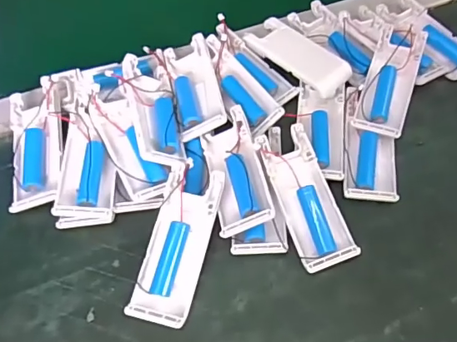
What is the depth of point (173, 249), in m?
0.32
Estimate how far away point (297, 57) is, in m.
0.42
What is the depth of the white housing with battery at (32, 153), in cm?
37.8
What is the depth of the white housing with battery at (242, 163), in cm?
35.0
